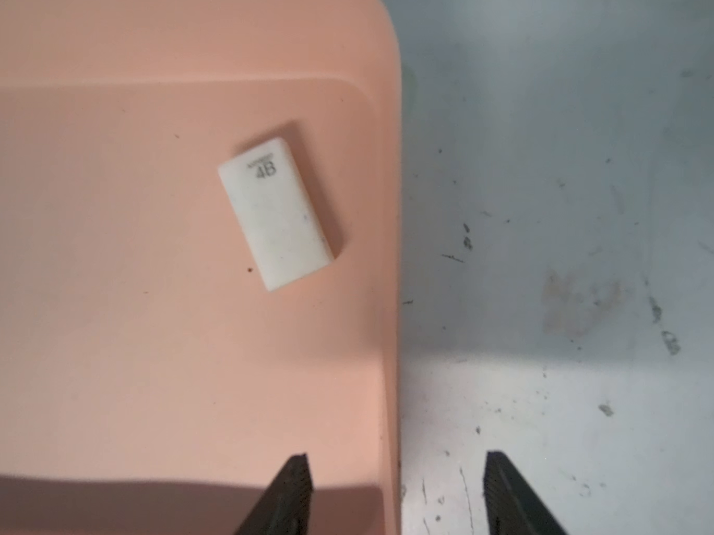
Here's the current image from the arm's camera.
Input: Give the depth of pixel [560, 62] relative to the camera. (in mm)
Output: 123
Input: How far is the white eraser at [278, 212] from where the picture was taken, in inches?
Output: 5.0
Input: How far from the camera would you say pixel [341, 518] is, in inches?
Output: 5.5
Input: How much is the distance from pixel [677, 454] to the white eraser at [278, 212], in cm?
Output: 17.0
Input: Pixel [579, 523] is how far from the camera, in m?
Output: 0.128
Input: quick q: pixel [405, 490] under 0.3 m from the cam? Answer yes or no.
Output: yes
